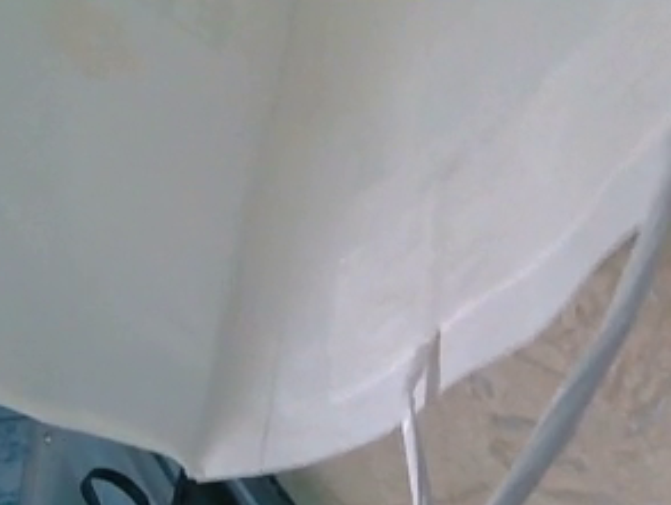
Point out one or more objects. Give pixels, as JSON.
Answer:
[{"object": "cord handle", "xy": [574, 414]}]

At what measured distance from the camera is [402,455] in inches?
12.30

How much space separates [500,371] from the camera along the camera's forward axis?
0.27 meters

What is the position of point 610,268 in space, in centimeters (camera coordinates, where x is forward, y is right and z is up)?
(24.2, 7.6, -0.4)

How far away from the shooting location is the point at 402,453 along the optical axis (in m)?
0.31

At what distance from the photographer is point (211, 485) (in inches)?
16.51

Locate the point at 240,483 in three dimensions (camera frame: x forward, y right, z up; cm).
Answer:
(40.3, -4.3, -10.5)

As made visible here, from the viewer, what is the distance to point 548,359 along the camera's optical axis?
0.26 meters

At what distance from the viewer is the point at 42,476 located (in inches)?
24.68

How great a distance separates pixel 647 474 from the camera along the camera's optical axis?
227mm

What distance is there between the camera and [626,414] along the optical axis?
9.22 inches

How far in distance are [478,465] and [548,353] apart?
4.8 centimetres
